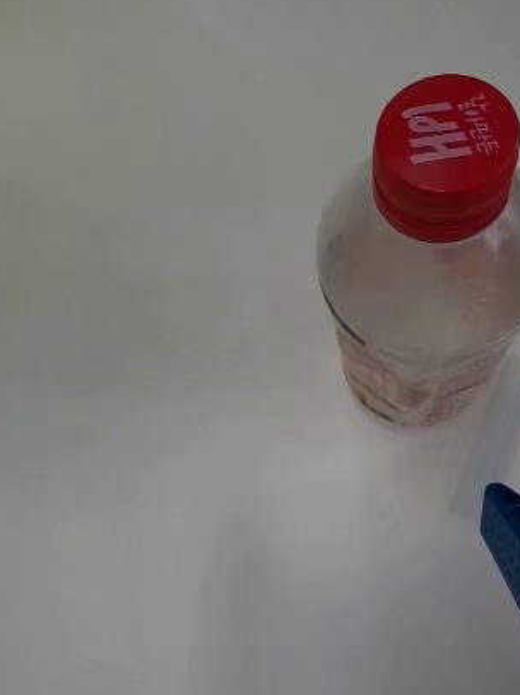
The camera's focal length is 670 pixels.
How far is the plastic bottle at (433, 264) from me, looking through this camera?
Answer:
16.9 cm
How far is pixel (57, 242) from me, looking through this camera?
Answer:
39.4 cm
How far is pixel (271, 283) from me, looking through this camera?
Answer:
36.4 cm
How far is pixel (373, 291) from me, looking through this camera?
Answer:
18.4 cm
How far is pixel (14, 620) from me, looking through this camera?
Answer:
34.1 cm
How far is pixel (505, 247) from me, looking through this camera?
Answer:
17.1 cm
